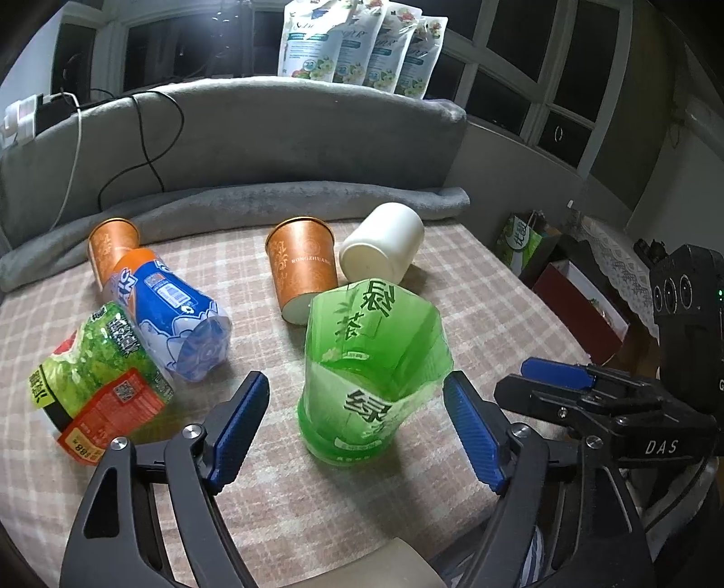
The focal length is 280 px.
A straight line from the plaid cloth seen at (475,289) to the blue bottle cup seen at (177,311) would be 33.3 cm long.
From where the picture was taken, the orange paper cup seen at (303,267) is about 22.3 cm away.
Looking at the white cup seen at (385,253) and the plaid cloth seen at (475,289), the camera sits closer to the white cup.
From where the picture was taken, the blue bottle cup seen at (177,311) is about 15.7 cm away.
